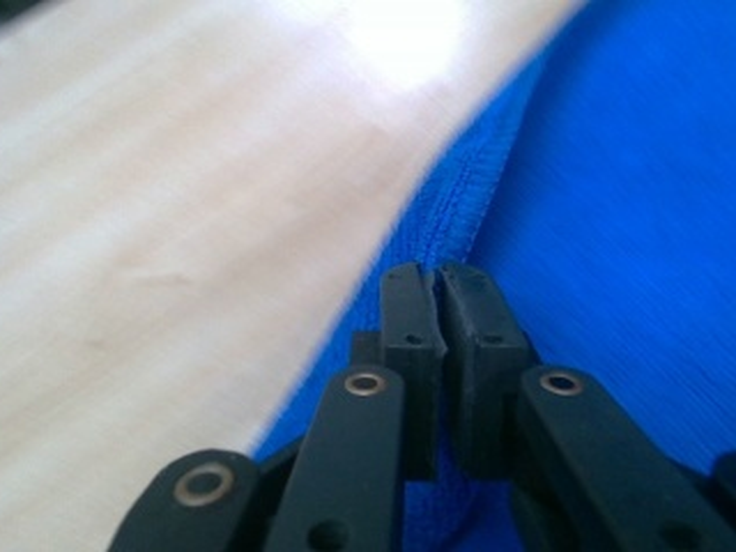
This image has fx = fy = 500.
1. Tell me how far into the scene the cloth near <700, 173> sits, measured from the camera.
I'd say 0.109 m.
2. what is distance between the cloth near <700, 173> and pixel <672, 219>
It comes to 0.016 m.
3. depth from camera for pixel <672, 219>
The camera is 0.103 m from pixel <672, 219>.
4. Which of these two is further from the camera: pixel <684, 362>, pixel <339, 210>?
Pixel <339, 210> lies farther out.
5. How far from the camera would you say pixel <686, 97> is?
About 0.126 m.
6. Let me check the distance from pixel <339, 210> to pixel <633, 343>.
Roughly 0.085 m.
7. does pixel <493, 208> sit closer to the lens than pixel <633, 343> does
True or false?
false
